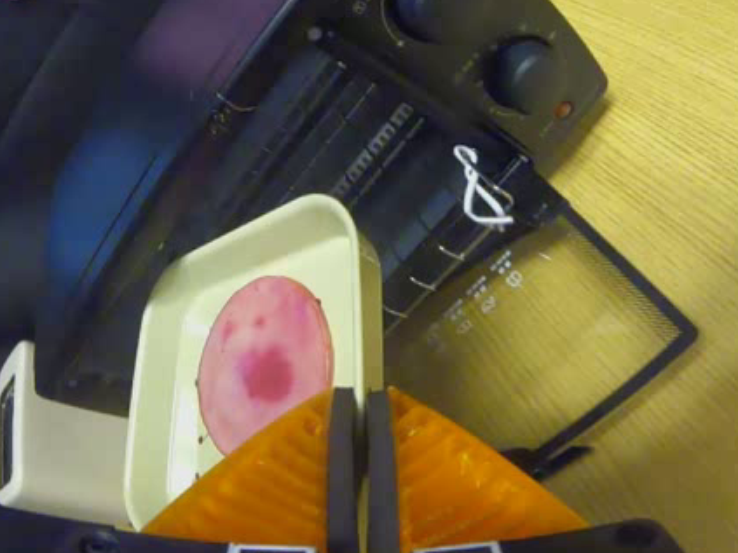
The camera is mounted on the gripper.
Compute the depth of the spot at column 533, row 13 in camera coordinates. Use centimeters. 21.5
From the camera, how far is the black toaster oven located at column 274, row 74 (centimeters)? 19.5
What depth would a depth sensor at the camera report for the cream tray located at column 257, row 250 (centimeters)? 21.7
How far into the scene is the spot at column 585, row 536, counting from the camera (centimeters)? 7.6
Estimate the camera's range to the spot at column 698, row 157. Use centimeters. 24.4
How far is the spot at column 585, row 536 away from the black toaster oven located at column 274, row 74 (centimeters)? 19.0
